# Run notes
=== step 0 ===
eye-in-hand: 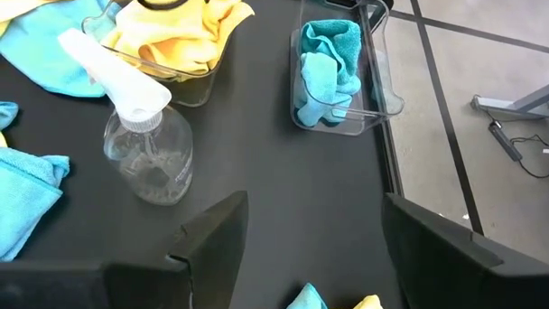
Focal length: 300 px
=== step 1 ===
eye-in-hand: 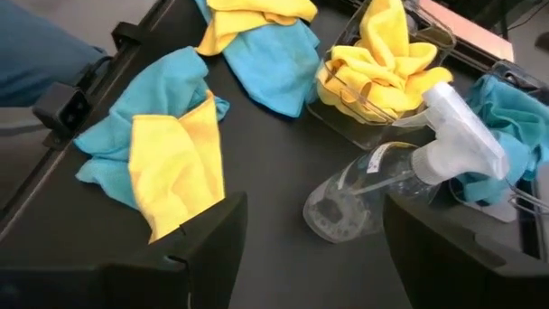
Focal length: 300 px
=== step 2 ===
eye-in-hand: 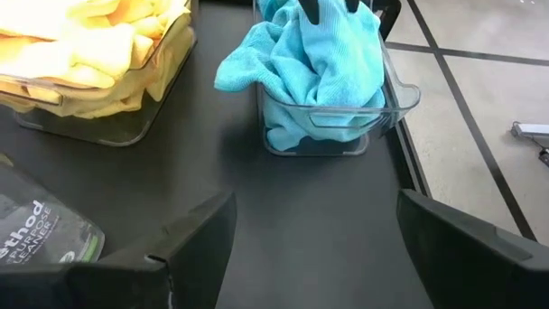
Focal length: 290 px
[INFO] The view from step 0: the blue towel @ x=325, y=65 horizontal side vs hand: right
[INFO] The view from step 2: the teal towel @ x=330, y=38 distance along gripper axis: 21.0 cm
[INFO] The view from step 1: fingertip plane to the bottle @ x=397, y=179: 13.5 cm
